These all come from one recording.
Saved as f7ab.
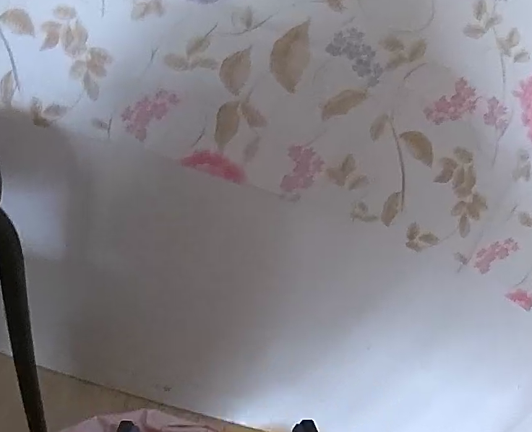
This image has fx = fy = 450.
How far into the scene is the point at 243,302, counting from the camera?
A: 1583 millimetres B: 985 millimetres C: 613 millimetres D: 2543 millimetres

C

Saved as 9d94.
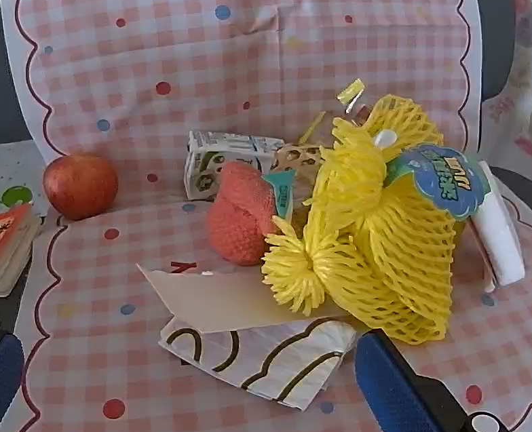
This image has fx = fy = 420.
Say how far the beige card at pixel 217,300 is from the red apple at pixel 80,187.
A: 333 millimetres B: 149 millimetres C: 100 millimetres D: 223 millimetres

D

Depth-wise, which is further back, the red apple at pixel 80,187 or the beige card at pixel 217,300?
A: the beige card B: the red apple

B

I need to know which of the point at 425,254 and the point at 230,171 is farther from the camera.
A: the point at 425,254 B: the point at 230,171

B

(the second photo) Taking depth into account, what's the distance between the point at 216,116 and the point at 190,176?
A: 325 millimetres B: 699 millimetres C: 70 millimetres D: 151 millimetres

C

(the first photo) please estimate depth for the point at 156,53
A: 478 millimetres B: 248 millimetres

A

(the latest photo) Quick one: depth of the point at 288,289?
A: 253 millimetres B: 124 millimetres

A

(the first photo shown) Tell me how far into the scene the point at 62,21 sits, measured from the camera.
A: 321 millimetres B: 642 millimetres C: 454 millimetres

C

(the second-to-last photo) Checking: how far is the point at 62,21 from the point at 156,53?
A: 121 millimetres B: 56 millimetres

A

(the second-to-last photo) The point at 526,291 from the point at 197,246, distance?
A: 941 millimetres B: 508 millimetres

B

